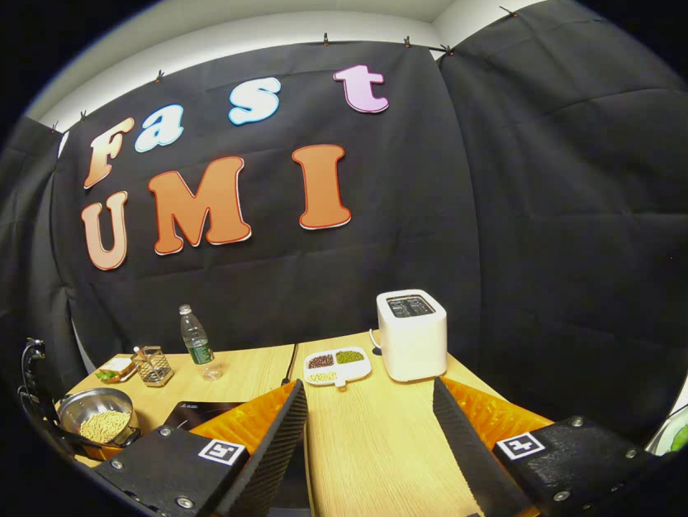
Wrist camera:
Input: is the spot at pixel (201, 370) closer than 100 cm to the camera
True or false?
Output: True
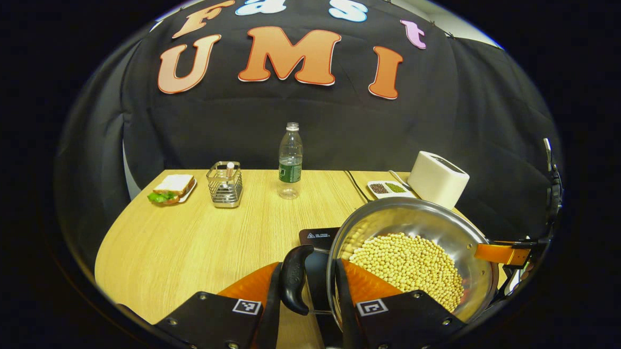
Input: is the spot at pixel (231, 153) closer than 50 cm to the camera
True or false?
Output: False
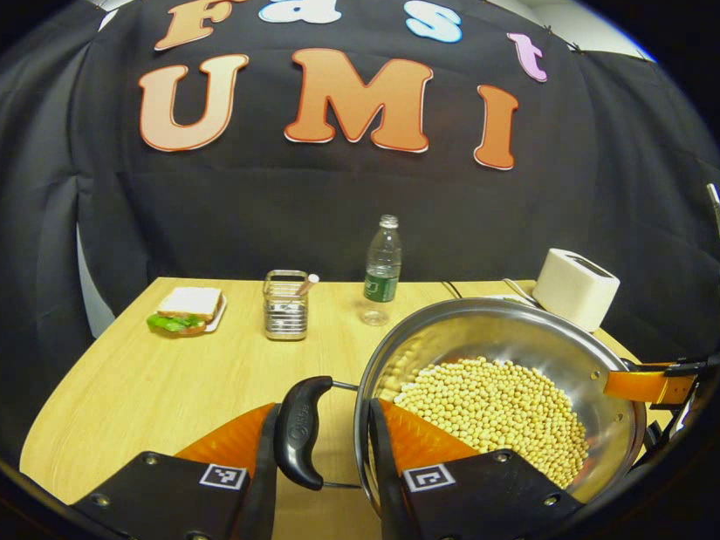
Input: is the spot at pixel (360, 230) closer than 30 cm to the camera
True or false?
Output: False
